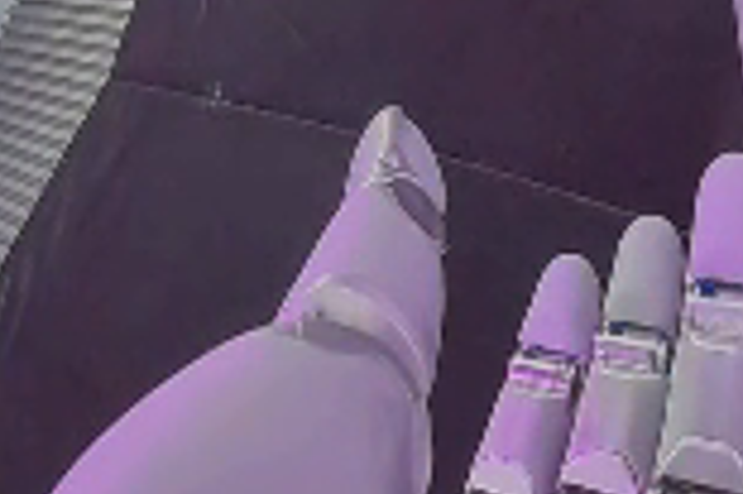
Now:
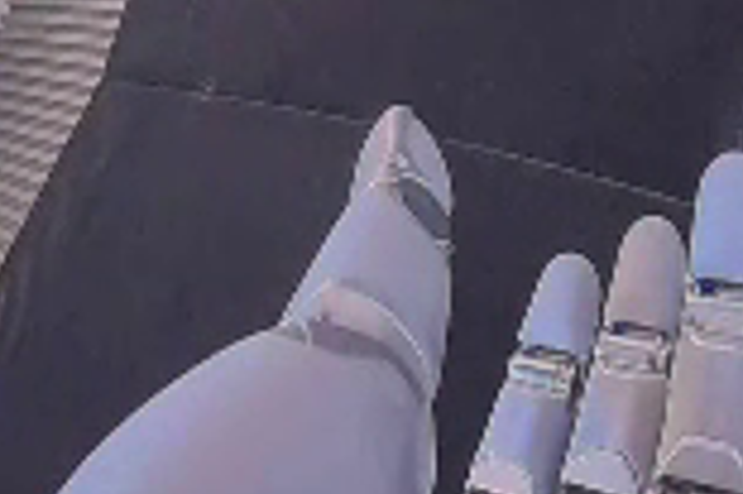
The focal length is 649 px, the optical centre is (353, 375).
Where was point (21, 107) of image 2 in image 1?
[27, 103]
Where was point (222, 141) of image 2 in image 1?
[227, 148]
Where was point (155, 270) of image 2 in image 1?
[157, 274]
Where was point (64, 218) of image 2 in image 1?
[68, 216]
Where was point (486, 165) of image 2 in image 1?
[488, 186]
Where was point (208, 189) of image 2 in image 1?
[212, 196]
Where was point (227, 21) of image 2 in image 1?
[235, 28]
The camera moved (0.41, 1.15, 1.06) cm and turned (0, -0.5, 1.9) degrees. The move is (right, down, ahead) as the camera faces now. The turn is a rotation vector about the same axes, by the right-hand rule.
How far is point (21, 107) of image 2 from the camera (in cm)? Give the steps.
Match in image 1: (27, 103)
Lens distortion: too large to triangulate
Estimated depth ≈ 115.8 cm
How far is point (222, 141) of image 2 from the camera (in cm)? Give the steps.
Match in image 1: (227, 148)
Lens distortion: too large to triangulate
Estimated depth ≈ 87.9 cm
